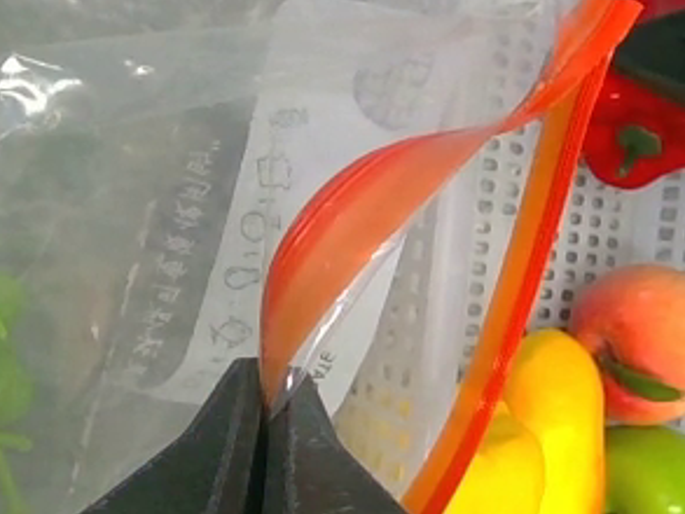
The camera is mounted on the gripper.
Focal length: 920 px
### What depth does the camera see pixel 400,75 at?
Around 31.0 cm.

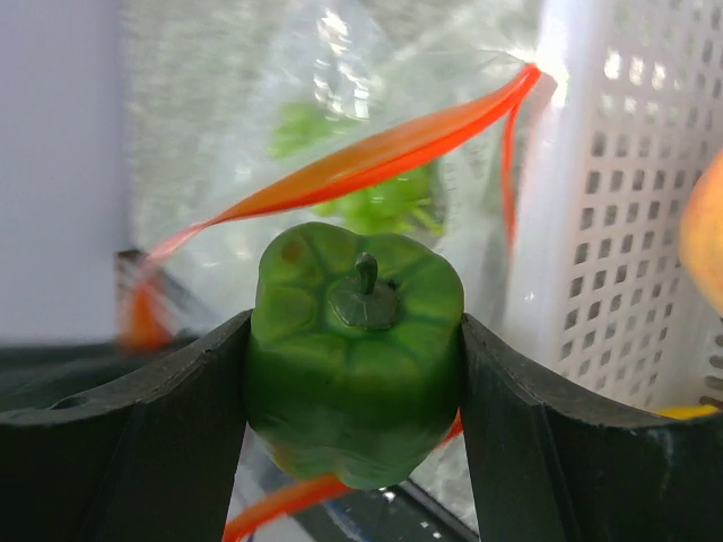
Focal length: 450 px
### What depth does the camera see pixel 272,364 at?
Around 11.9 cm.

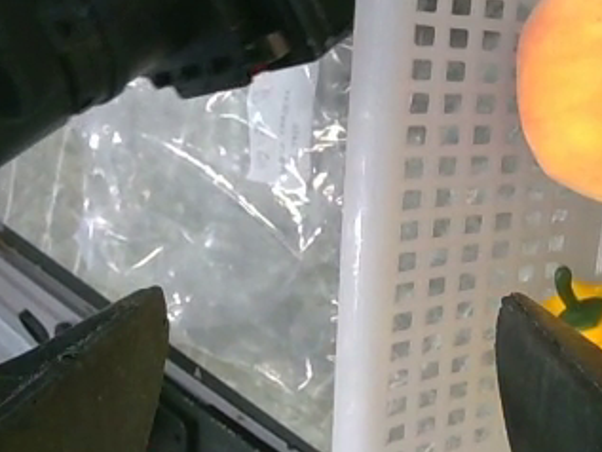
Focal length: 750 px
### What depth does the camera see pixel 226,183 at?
Around 46.4 cm.

